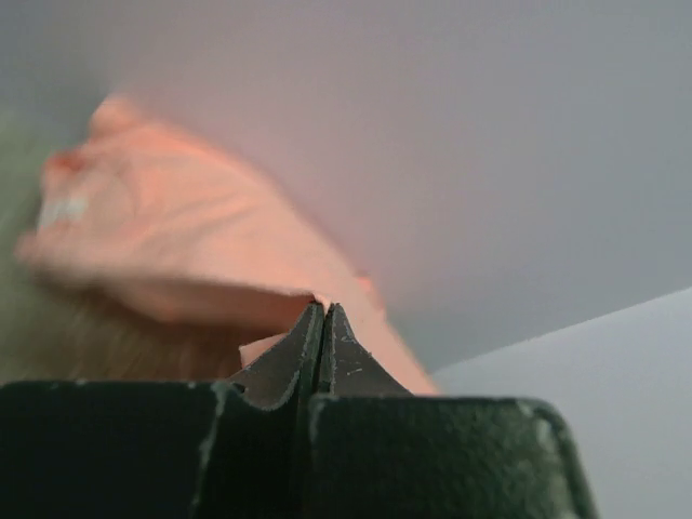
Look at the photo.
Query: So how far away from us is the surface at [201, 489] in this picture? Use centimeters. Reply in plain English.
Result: Somewhere near 3.3 cm.
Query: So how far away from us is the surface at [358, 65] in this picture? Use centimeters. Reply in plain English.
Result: Somewhere near 45.1 cm.
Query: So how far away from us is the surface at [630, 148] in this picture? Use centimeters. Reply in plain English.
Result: Somewhere near 54.6 cm.
